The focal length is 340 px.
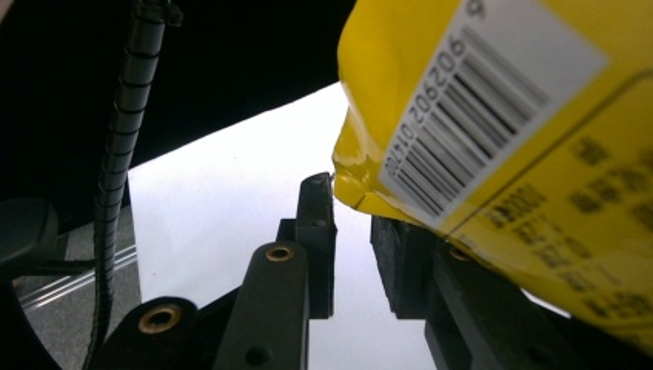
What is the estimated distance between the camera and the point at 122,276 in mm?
1123

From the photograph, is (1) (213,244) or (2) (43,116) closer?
(1) (213,244)

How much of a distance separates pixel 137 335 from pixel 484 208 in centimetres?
6.8

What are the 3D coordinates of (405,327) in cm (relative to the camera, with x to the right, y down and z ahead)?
(5.1, 9.1, 21.2)

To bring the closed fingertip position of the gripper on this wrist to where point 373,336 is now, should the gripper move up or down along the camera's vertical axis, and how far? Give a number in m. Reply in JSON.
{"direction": "down", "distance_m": 0.090}

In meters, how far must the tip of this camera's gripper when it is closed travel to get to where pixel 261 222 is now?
0.200

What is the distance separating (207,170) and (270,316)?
332 millimetres

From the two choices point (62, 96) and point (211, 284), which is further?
point (62, 96)

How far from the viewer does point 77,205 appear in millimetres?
1131

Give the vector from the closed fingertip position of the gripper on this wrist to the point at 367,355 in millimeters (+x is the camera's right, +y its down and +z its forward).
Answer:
(17, 98, 92)

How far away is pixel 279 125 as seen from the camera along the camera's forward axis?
40.1cm

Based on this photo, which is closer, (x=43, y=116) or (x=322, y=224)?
(x=322, y=224)

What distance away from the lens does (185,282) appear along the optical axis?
26.8 cm

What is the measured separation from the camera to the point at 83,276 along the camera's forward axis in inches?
45.12

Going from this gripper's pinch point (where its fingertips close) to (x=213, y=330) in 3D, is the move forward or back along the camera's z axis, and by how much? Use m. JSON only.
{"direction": "back", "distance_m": 0.049}

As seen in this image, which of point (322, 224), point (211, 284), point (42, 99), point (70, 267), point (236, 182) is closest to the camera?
point (322, 224)

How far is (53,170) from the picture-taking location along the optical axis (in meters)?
1.014

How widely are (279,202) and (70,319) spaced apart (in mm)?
1122

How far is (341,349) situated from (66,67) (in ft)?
3.204

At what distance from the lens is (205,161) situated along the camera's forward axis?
37.6cm

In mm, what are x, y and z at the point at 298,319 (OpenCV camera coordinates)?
(-5, 23, 56)

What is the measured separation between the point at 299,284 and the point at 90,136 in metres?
1.159

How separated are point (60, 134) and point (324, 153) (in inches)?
38.12

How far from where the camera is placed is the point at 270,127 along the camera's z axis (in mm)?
400

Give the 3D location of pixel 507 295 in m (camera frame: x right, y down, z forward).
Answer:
(0.034, 0.020, 0.062)

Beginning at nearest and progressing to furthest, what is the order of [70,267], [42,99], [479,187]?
[479,187] < [42,99] < [70,267]

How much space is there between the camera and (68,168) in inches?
40.52
